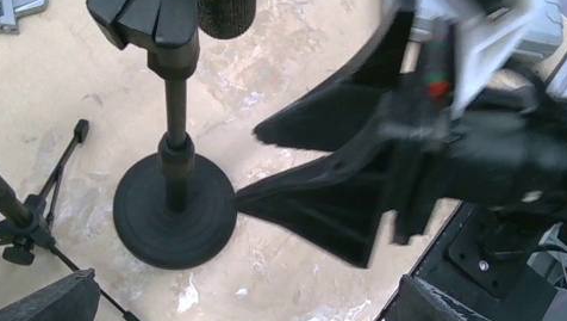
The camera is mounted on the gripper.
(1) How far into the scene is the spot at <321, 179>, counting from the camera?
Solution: 23.4 centimeters
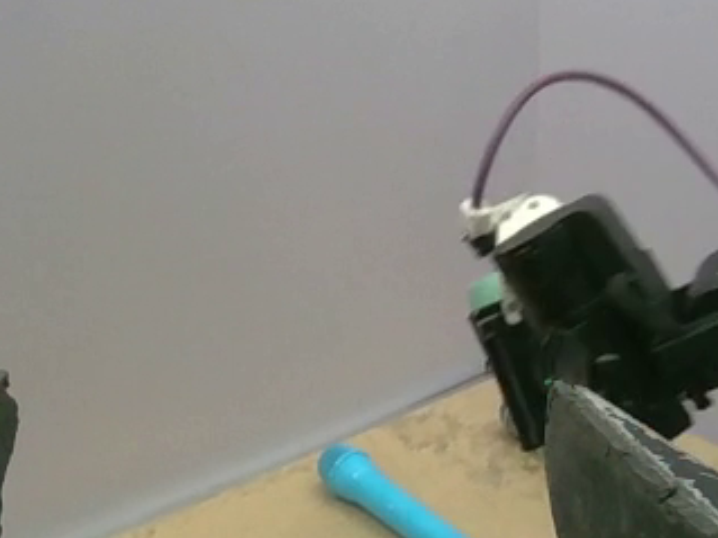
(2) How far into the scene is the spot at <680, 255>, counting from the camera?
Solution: 104.6 centimeters
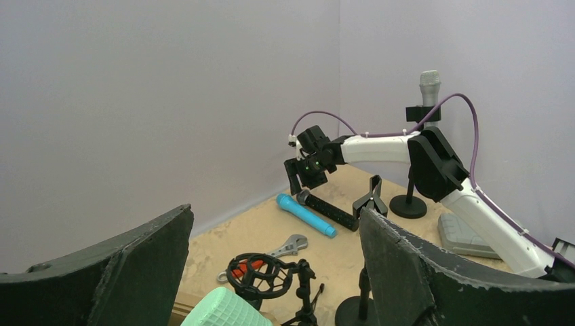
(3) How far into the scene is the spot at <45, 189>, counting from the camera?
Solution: 61.0 centimeters
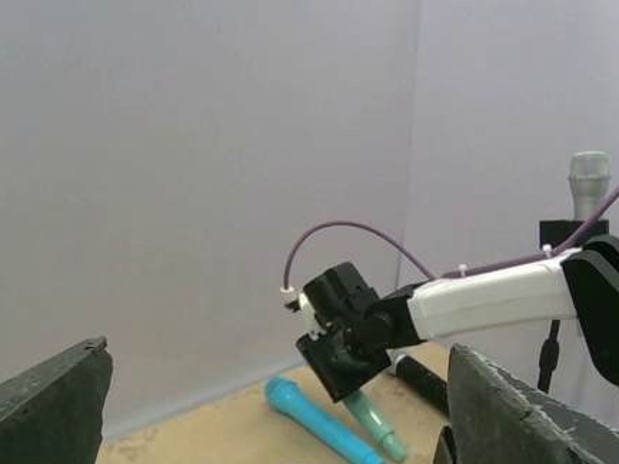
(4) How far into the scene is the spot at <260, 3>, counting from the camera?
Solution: 86.6 centimeters
